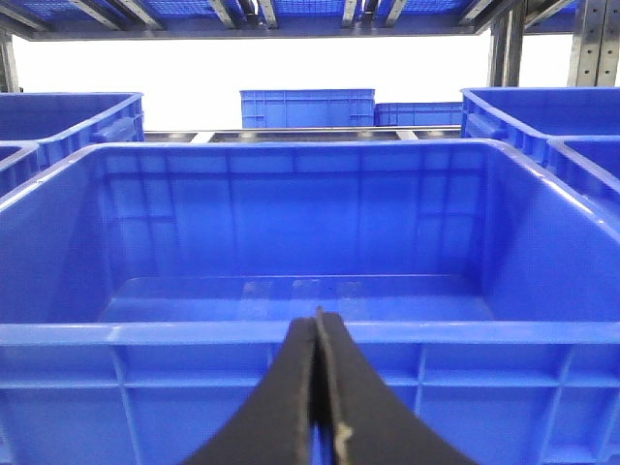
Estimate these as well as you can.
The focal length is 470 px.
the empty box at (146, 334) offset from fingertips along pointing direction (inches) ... 3
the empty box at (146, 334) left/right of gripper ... left
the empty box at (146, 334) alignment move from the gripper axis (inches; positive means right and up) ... [-3, -2]
